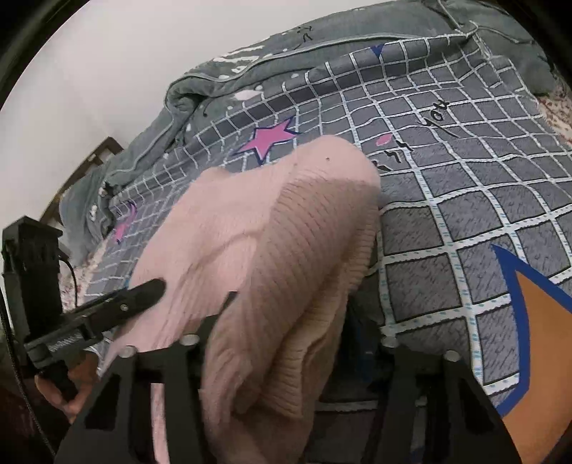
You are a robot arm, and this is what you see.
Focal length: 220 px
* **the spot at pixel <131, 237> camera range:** 0.406 metres.
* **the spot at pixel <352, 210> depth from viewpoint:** 0.090 metres.
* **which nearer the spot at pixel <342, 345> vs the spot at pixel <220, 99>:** The spot at pixel <342, 345>.
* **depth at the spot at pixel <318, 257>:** 0.081 metres.
